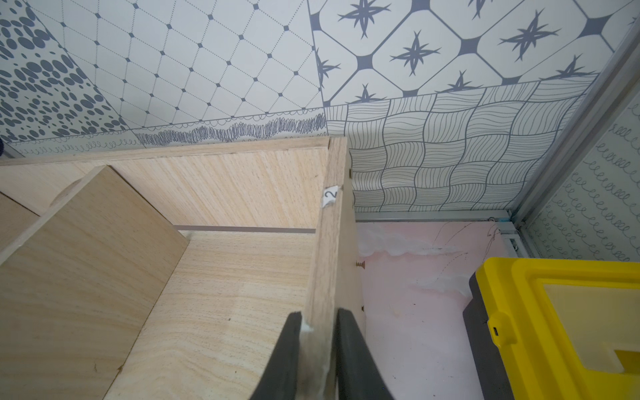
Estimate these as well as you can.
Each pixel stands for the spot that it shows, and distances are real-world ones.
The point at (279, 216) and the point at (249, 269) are 6 cm apart.
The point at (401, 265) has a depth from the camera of 45 cm.
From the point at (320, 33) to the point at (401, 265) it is 41 cm.
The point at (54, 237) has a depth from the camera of 15 cm.
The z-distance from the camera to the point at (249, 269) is 22 cm.
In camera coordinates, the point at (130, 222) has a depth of 20 cm.
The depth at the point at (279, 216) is 20 cm.
